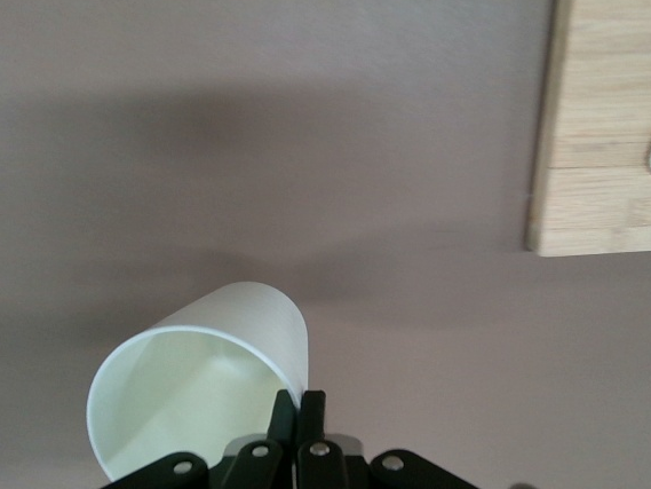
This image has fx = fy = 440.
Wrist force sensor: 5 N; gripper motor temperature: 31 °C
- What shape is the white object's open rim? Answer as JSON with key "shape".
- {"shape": "round"}
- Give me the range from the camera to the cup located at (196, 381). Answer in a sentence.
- The cup located at (196, 381) is at a depth of 22.8 cm.
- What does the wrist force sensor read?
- The wrist force sensor reads 5 N.
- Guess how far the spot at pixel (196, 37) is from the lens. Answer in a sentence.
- From the viewpoint of this photo, the spot at pixel (196, 37) is 23.1 cm away.
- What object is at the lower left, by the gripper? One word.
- Cup
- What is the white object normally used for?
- Holding drinks
